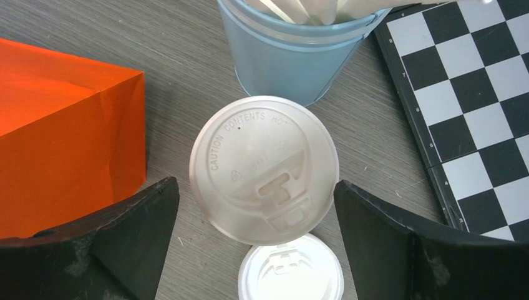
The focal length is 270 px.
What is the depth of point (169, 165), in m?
0.272
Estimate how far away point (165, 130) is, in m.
0.274
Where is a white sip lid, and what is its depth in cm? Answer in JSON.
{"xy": [265, 168], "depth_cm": 15.2}
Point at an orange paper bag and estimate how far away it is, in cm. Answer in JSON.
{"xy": [88, 118], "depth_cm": 17.5}
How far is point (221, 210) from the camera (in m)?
0.152
